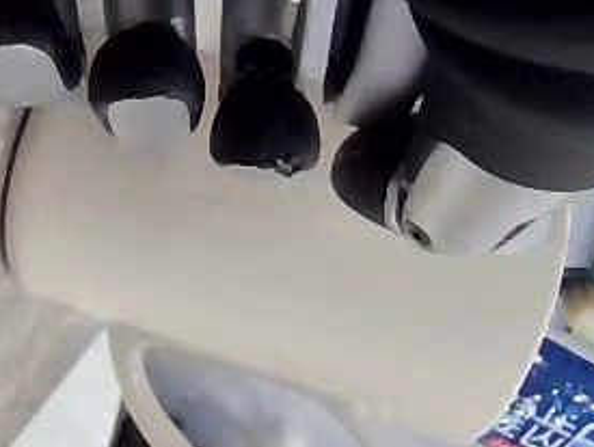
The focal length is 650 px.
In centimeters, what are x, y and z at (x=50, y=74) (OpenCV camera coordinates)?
(-3.5, -2.2, 8.9)

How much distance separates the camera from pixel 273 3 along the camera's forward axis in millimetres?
109

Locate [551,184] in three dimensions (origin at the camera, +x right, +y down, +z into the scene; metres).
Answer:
(0.028, -0.004, 0.076)

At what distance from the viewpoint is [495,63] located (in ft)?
0.207

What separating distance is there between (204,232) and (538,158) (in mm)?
84

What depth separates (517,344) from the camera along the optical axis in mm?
141

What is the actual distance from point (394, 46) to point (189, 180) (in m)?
0.065

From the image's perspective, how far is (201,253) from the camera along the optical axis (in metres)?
0.143

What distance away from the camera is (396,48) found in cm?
8.9

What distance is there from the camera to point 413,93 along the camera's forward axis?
97 millimetres

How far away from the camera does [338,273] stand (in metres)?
0.142

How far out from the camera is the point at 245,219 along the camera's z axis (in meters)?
0.141

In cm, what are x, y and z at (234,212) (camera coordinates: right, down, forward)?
(-1.4, -0.2, 14.1)

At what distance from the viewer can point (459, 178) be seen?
82 mm

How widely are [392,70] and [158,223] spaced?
0.228ft

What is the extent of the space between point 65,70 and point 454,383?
0.103 meters
